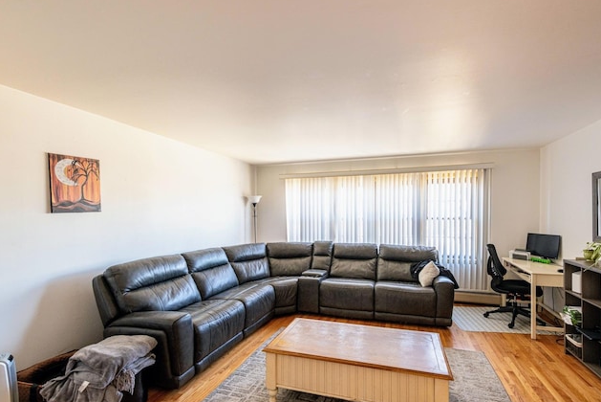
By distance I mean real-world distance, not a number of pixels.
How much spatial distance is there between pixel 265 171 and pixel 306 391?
14.1ft

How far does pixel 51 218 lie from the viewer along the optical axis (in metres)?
2.48

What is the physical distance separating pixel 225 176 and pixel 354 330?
3347 millimetres

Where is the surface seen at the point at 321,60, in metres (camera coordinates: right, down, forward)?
(0.13, -0.85, 1.78)

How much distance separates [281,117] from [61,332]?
2.74m

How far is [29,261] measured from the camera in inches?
91.9

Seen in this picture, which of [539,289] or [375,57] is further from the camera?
[539,289]

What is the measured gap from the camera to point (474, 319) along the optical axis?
390 cm

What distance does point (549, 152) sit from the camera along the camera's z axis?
13.3 ft

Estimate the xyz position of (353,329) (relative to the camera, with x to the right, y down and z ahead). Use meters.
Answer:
(0.47, 1.15, 2.63)

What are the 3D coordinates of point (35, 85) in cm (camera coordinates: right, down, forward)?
(-195, -85, 218)

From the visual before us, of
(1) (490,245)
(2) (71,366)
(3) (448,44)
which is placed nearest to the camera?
(3) (448,44)

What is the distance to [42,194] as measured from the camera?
2433 millimetres

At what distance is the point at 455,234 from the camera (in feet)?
15.3

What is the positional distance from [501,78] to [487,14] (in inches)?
33.1

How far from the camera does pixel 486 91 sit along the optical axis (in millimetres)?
2219

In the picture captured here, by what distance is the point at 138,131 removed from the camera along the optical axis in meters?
3.32

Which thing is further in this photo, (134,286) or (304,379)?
(134,286)

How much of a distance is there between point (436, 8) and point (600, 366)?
3367 millimetres

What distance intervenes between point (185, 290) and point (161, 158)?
164 centimetres

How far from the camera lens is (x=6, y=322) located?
86.3 inches

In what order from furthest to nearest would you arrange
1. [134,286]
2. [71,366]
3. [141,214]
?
[141,214], [134,286], [71,366]

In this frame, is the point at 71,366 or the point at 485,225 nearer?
the point at 71,366
